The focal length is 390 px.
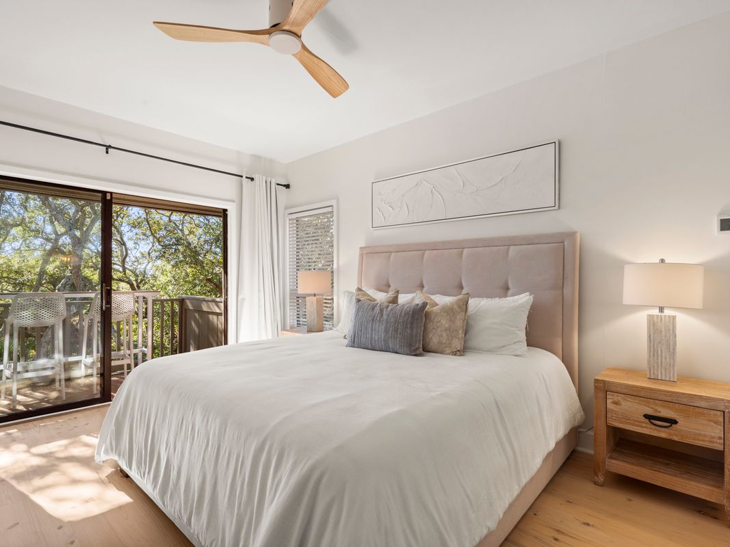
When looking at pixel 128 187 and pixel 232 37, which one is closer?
pixel 232 37

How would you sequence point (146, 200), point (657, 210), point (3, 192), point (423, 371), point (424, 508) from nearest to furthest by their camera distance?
point (424, 508), point (423, 371), point (657, 210), point (3, 192), point (146, 200)

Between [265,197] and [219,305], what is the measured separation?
5.02 ft

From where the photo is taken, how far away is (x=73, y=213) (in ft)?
11.6

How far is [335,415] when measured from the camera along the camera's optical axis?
51.0 inches

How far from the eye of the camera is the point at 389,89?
3.02 metres

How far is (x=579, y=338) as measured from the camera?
2561 mm

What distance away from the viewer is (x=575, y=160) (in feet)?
8.51

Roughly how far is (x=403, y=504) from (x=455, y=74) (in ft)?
9.00

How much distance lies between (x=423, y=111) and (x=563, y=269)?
1829mm

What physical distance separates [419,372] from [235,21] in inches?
88.5

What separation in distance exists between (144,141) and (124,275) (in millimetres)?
1940

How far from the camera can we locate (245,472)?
129cm

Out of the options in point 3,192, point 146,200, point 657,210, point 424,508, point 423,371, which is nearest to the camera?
point 424,508

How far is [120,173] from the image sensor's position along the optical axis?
366cm

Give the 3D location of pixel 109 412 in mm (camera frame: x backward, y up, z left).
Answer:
(-2227, -783, 1436)

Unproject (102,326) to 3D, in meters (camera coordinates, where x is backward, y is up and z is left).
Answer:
(-3.67, -0.49, 2.43)

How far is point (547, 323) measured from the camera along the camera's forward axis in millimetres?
2545

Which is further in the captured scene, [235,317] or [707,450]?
[235,317]

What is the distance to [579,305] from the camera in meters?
2.56

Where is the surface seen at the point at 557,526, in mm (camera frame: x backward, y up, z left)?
(-1767, -1175, -897)

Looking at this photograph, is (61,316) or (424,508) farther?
(61,316)

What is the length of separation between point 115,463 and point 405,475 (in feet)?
7.34
